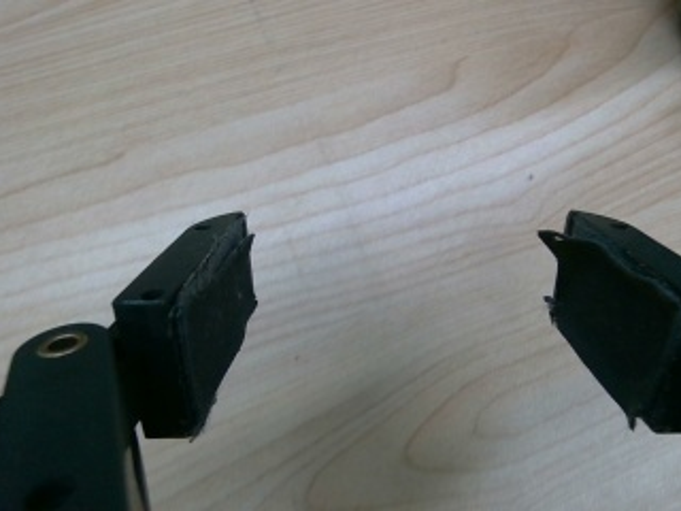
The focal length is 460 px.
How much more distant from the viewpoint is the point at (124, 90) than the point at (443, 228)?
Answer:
2.8 centimetres
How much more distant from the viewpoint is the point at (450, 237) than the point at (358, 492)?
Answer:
2.8 centimetres
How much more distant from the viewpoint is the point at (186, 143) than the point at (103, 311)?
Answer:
2.3 centimetres
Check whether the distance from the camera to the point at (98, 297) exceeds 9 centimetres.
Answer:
yes
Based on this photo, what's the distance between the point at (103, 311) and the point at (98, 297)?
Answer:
0.5 centimetres
